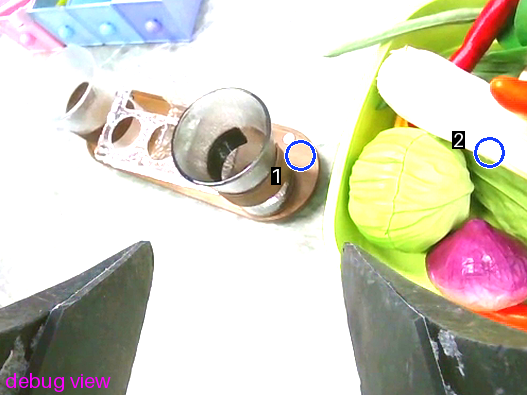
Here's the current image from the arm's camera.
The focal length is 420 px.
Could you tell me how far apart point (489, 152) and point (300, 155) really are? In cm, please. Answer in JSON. {"value_cm": 16.9}
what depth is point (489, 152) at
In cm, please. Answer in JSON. {"value_cm": 29.3}
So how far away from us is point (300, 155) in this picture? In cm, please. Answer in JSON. {"value_cm": 40.9}
